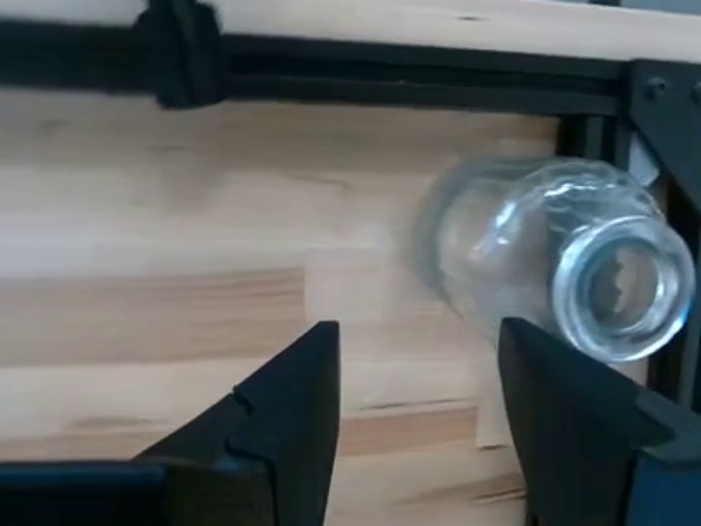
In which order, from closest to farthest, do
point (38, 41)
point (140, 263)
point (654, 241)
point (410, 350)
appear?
1. point (654, 241)
2. point (38, 41)
3. point (140, 263)
4. point (410, 350)

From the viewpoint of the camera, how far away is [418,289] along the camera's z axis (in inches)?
8.88

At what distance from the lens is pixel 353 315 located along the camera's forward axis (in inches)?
8.78

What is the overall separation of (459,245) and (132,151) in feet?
0.39

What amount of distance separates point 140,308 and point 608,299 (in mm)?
160

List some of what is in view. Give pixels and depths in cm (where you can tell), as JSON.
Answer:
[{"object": "clear glass vase", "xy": [575, 274]}, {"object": "black corner bracket", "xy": [693, 128], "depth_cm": 20.6}]

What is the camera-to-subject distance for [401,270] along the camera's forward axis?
22.3cm

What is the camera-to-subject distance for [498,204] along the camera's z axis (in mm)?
154

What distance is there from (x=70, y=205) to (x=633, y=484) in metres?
0.20

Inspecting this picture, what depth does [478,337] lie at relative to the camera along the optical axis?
0.768 feet

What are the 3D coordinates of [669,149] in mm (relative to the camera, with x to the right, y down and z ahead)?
(122, -43, 206)

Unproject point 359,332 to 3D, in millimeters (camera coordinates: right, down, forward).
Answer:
(4, 28, 225)

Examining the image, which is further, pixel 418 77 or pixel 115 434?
pixel 115 434

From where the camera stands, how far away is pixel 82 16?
183 mm

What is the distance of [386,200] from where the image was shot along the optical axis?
8.51 inches

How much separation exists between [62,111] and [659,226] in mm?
190

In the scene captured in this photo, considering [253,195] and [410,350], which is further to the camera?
[410,350]

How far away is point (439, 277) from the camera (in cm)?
22.6
